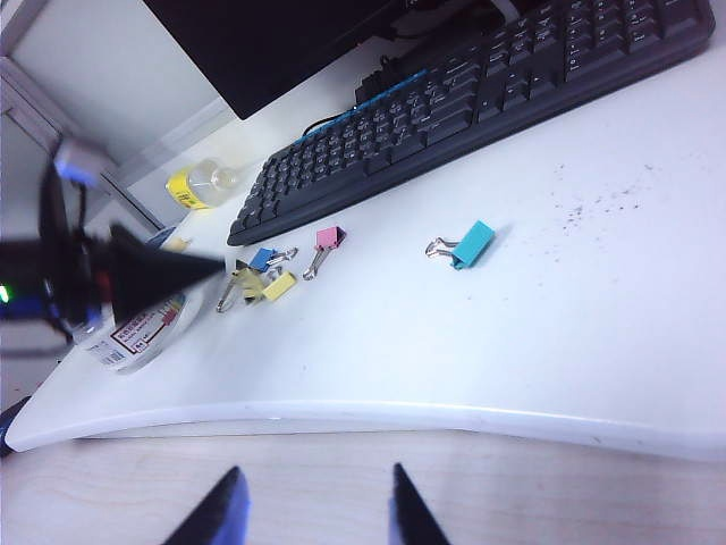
> To reach where the yellow clip seen at 286,281 sits, must the blue clip seen at 467,250 move closer to the camera or farther from the camera?
farther
> Say the yellow clip seen at 286,281 slides left. Does it end up farther from the gripper? (yes/no)
yes
> Can you tell me which way the gripper should slide sideways to line up with the blue clip seen at 467,250?
right
